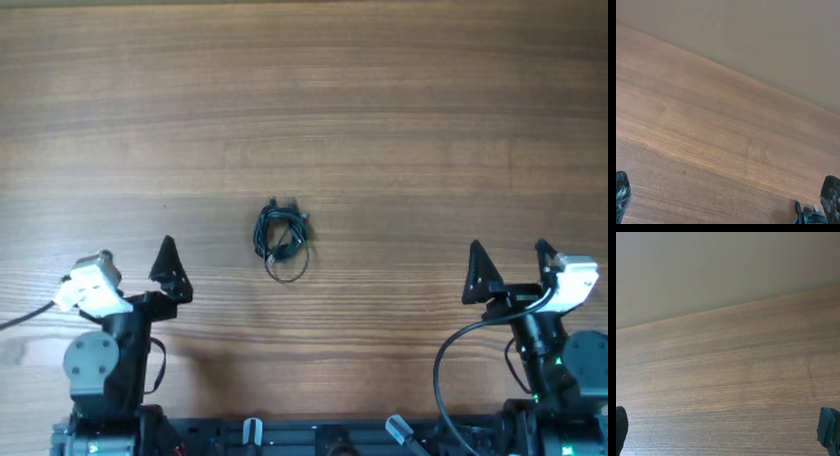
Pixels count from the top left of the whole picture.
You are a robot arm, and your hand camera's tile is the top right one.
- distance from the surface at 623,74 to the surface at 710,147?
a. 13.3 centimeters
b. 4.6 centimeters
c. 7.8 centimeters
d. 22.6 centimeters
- d
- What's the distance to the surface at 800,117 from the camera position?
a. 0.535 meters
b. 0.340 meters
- a
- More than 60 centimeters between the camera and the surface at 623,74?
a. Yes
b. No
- b
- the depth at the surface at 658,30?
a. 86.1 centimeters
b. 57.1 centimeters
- b
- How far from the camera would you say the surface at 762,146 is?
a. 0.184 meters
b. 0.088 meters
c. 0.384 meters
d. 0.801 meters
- c
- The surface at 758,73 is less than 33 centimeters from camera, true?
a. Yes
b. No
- b
